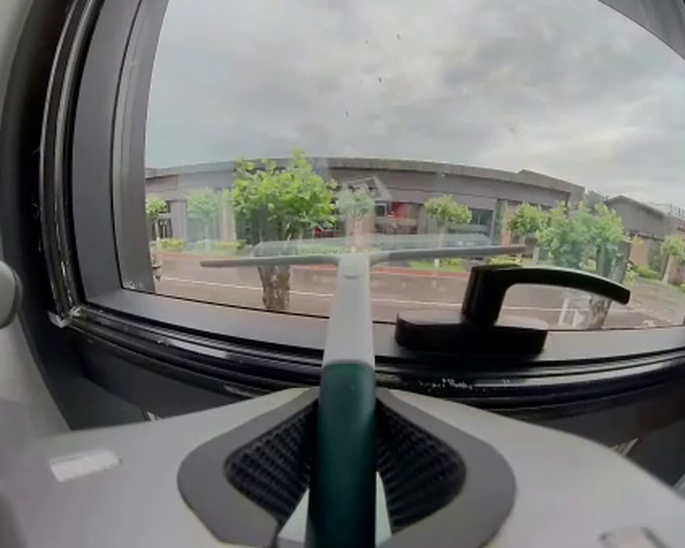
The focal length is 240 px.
The camera is separated from the point at <391, 353> by 6.4 inches.
The camera is separated from the point at <506, 424> by 2.5 inches.
The camera is separated from the point at <309, 351> by 6.5 inches.
The camera is separated from the point at <548, 456> by 1.7 inches.
